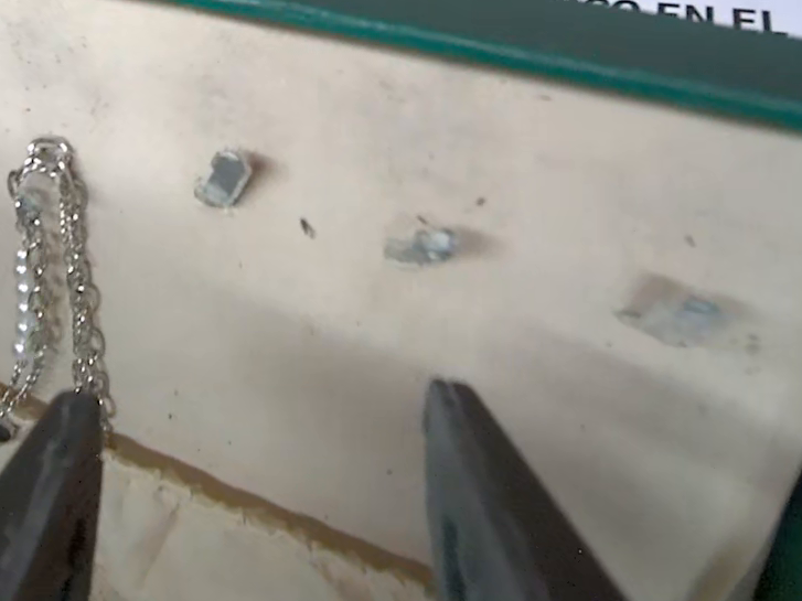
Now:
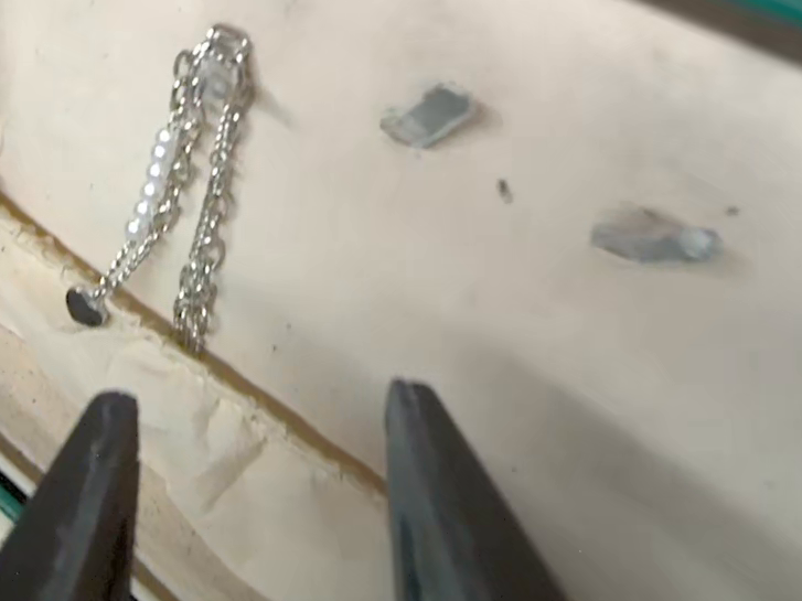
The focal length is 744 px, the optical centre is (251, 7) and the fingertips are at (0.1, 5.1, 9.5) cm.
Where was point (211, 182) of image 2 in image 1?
[72, 280]
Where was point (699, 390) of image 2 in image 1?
[507, 361]
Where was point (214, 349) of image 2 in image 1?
[119, 430]
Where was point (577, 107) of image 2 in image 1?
[339, 143]
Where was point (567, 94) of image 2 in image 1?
[328, 133]
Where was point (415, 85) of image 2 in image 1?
[207, 155]
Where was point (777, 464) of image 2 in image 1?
[582, 409]
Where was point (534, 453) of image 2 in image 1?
[402, 450]
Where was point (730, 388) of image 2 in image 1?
[528, 352]
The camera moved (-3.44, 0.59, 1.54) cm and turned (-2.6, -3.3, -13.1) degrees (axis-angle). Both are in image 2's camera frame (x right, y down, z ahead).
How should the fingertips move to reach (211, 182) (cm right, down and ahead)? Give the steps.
In image 1: (72, 280)
Lens distortion: small
With the camera's turn undone = (72, 280) rotated by (2.6, 3.3, 13.1) degrees = (67, 198)
Parallax in x = 67 − 211 = -144 px
Pixels from centre = 67 − 251 = -184 px
Depth = (focal length × move right − pixels from centre × move ahead) / parallax = (744 × (-3.44) − (-184) × 1.54) / (-144) = (-2559.36 − (-283.36)) / (-144) = -2276 / (-144) = 15.8 cm
Right of the camera ≈ -0.9 cm
Down from the camera ≈ 3.5 cm
Offset = (right, down, depth) − fingertips = (-0.9, 3.5, 15.8) − (0.1, 5.1, 9.5) = (-1.0, -1.6, 6.3) cm
Between the fingers? no
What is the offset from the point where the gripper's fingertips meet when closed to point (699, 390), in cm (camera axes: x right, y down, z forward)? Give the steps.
In image 1: (507, 361)
Lens distortion: small
With the camera's turn undone = (507, 361) rotated by (2.6, 3.3, 13.1) degrees = (466, 380)
Parallax in x = 466 − 699 = -233 px
Pixels from centre = 466 − 251 = 215 px
Depth = (focal length × move right − pixels from centre × move ahead) / parallax = (744 × (-3.44) − 215 × 1.54) / (-233) = (-2559.36 − 331.1) / (-233) = -2890.46 / (-233) = 12.4 cm
Right of the camera ≈ 7.5 cm
Down from the camera ≈ 6.0 cm
Offset = (right, down, depth) − fingertips = (7.5, 6.0, 12.4) − (0.1, 5.1, 9.5) = (7.4, 0.9, 2.9) cm
Between the fingers? no
